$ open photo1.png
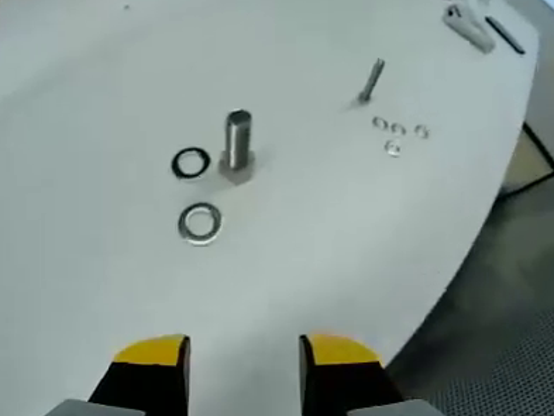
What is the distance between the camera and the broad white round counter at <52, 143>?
24.4cm

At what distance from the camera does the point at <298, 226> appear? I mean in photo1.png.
24.5cm

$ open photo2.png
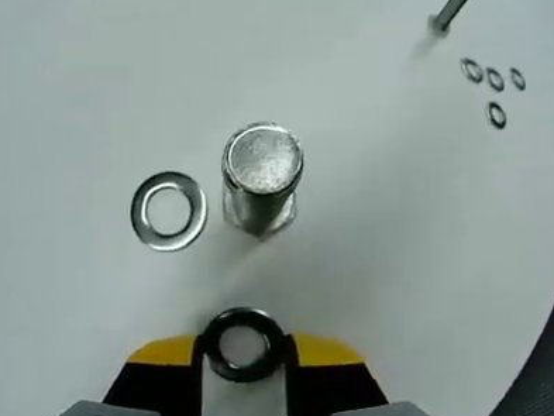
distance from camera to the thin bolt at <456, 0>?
12.5cm

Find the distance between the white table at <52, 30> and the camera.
13.8cm

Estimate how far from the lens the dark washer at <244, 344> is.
12.4cm

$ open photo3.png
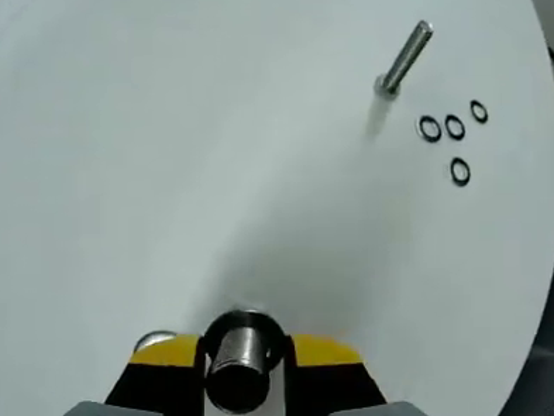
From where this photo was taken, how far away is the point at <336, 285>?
15.0cm

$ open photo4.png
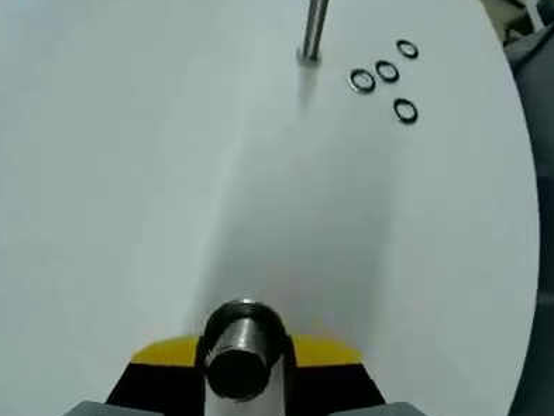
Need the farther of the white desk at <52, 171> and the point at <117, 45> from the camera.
the point at <117, 45>

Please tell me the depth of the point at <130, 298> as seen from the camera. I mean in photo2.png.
12.2cm

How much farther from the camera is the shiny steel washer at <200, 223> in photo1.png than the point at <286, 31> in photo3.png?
5.4cm

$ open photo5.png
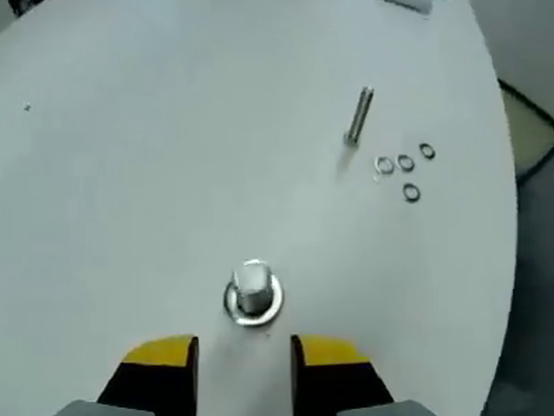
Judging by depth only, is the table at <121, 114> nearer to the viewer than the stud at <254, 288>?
no

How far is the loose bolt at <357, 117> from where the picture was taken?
23.7cm

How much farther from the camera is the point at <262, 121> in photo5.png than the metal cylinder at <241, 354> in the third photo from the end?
18.9cm

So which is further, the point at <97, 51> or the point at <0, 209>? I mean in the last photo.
the point at <97, 51>

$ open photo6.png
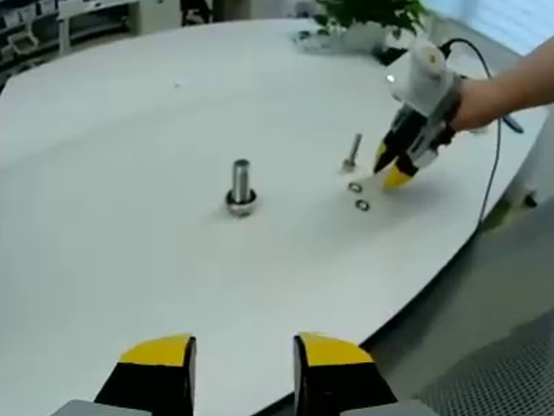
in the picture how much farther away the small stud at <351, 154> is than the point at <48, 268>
16.2cm

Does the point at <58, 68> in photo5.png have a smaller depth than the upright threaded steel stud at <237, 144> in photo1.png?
no

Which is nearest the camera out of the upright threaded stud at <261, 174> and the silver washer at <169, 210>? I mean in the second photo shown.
the upright threaded stud

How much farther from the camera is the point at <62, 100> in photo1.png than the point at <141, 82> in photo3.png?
10.4cm

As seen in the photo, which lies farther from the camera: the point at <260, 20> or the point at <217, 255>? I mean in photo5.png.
the point at <260, 20>

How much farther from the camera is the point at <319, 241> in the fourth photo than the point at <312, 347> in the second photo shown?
5.9cm

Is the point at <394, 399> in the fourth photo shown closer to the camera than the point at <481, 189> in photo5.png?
yes

